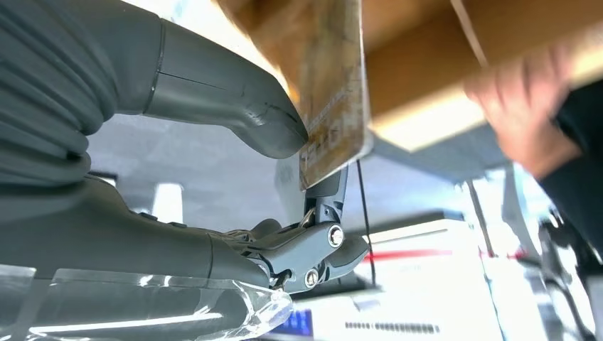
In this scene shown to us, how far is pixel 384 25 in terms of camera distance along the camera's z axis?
201mm

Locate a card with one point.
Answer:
[332, 106]

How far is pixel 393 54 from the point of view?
206mm

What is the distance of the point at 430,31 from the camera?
0.191 meters

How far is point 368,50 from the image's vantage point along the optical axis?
0.217m

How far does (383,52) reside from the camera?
0.211m

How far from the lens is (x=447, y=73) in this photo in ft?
0.592

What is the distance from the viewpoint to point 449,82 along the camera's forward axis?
179 mm

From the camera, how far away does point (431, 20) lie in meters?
0.192
